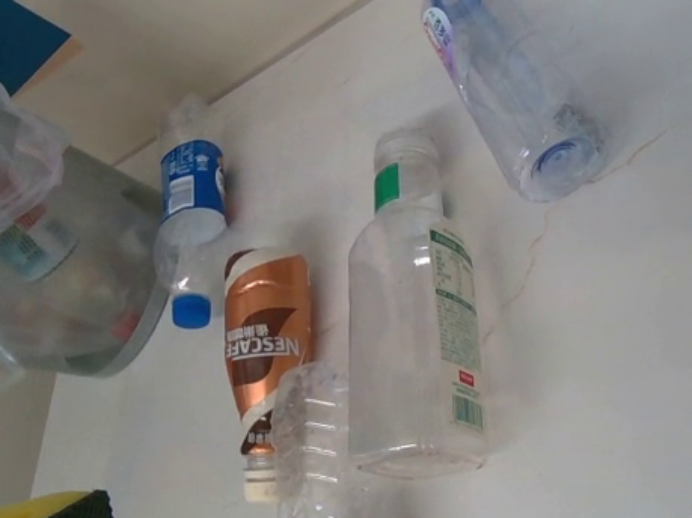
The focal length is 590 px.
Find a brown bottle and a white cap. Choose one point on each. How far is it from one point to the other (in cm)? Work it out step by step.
Brown bottle: pixel (269, 285), depth ≈ 39.0 cm
White cap: pixel (258, 481), depth ≈ 37.7 cm
Gap in the image plane ≈ 12.6 cm
Depth gap = 39.0 - 37.7 = 1.3 cm
Distance = √(gap in the image plane² + depth gap²) = √(12.6² + 1.3²) = 12.7 cm
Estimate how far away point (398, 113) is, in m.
0.43
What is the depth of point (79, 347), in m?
0.55
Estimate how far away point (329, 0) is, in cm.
53.3
